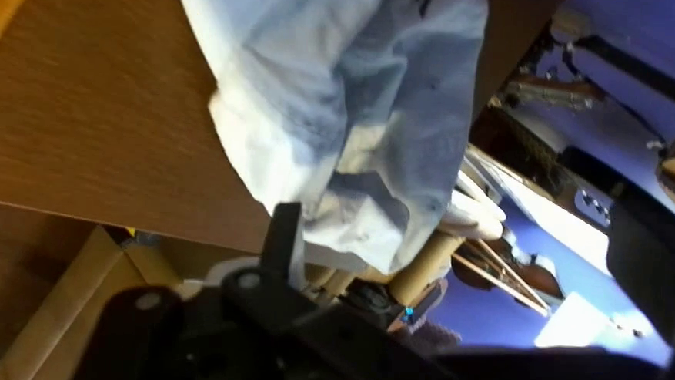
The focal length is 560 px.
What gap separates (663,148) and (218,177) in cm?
66.3

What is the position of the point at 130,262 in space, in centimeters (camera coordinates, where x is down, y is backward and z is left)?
(31.2, -249.3, 89.8)

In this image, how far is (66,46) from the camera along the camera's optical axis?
19.6cm

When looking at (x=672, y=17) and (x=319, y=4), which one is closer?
(x=319, y=4)

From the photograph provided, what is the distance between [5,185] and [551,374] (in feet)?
0.662

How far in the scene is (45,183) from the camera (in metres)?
0.224

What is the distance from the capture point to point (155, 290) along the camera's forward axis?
4.37 inches

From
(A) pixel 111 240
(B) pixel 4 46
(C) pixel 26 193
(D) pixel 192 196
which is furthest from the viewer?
(A) pixel 111 240

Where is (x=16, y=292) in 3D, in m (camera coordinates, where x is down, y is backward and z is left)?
(0.450, -2.555, 1.417)

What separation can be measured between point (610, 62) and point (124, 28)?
64.0 cm

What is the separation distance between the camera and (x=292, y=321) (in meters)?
0.098

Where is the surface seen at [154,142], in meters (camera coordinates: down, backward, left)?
(-0.021, -0.249, 0.080)

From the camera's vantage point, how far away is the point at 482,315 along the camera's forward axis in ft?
9.997

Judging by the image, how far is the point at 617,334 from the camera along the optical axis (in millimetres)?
2597

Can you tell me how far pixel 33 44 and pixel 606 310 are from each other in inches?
112.47

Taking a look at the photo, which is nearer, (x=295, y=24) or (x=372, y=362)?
(x=372, y=362)

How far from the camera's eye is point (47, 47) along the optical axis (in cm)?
19.2

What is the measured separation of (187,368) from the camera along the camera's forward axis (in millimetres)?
114

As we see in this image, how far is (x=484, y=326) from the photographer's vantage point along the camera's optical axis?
9.941 ft

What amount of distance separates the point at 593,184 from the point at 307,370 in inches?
37.50

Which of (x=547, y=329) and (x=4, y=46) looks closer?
(x=4, y=46)

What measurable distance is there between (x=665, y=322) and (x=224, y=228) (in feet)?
0.759

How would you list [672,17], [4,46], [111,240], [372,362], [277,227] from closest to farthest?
[372,362] < [277,227] < [4,46] < [672,17] < [111,240]
